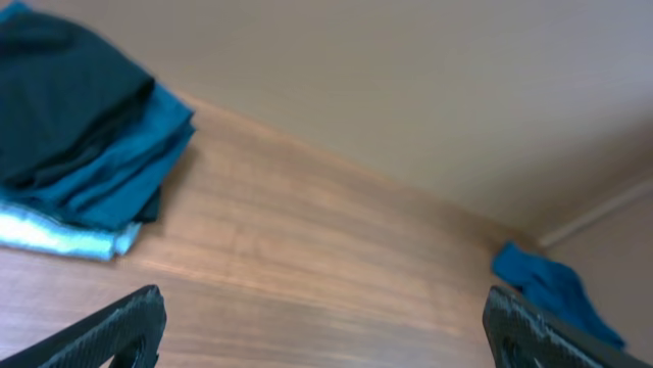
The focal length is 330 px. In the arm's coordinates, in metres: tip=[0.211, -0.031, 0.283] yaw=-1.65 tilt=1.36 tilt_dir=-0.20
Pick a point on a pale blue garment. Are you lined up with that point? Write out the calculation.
Pale blue garment: pixel (33, 231)
Spot straight below the gripper: below the image
Error right in the image ≈ -0.177 m
Error up in the image ≈ 0.167 m
Image right, in the arm's axes = (cos(yaw), sin(yaw)) = (cos(-1.65), sin(-1.65)) = (-0.079, -0.997)
Image up, in the arm's axes = (-sin(yaw), cos(yaw)) = (0.997, -0.079)
Move = error right * image right + error up * image up = -0.177 * (-0.079, -0.997) + 0.167 * (0.997, -0.079) = (0.180, 0.163) m
Target = tip + move = (0.211, -0.031) + (0.180, 0.163) = (0.391, 0.132) m
Distance to move = sqrt(0.180^2 + 0.163^2) = 0.243 m
Lined up (within 0.02 m)? 0.243 >= 0.02, so no
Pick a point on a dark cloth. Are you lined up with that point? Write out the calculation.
Dark cloth: pixel (76, 91)
Spot straight below the gripper: below the image
Error right in the image ≈ -0.206 m
Error up in the image ≈ 0.284 m
Image right, in the arm's axes = (cos(yaw), sin(yaw)) = (cos(-1.65), sin(-1.65)) = (-0.079, -0.997)
Image up, in the arm's axes = (-sin(yaw), cos(yaw)) = (0.997, -0.079)
Move = error right * image right + error up * image up = -0.206 * (-0.079, -0.997) + 0.284 * (0.997, -0.079) = (0.299, 0.183) m
Target = tip + move = (0.211, -0.031) + (0.299, 0.183) = (0.510, 0.152) m
Distance to move = sqrt(0.299^2 + 0.183^2) = 0.351 m
Lined up (within 0.02 m)? 0.351 >= 0.02, so no
